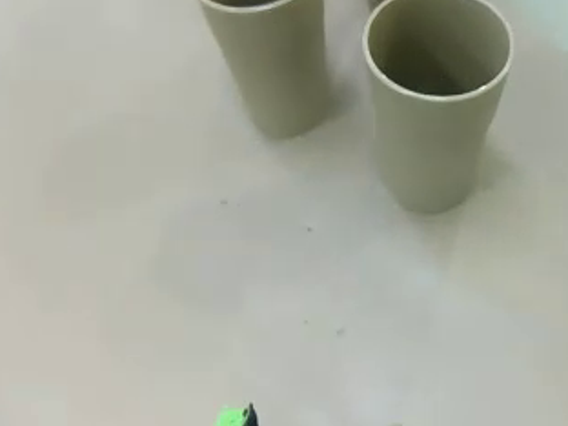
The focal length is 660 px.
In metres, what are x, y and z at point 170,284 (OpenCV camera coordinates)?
(-0.087, 0.054, 0.491)

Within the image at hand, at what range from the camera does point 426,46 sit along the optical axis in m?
0.413

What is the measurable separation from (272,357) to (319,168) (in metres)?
0.154

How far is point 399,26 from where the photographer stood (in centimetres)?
39.1

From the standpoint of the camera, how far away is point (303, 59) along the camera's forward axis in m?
0.447

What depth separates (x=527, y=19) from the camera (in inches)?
21.63

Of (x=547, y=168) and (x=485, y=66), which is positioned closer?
(x=485, y=66)

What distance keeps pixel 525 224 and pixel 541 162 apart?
0.187 feet

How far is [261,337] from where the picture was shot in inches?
18.16

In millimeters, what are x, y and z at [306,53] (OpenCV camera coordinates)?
(14, -110, 444)

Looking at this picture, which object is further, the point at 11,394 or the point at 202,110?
the point at 202,110

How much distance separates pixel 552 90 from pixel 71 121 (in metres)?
0.426

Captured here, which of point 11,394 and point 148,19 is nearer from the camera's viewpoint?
point 11,394

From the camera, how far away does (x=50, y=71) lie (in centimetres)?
60.8

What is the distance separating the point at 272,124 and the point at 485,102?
0.669 ft

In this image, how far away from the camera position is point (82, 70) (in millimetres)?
601

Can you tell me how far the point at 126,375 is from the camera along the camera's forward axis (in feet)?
1.522

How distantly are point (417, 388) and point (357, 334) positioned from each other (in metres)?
0.057

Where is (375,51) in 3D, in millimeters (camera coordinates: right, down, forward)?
(54, -97, 384)

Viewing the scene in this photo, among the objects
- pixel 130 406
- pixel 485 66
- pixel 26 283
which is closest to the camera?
pixel 485 66

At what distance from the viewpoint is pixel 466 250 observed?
463 mm

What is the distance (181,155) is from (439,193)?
0.217m

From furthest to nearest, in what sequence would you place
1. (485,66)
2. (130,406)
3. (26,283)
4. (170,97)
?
1. (170,97)
2. (26,283)
3. (130,406)
4. (485,66)
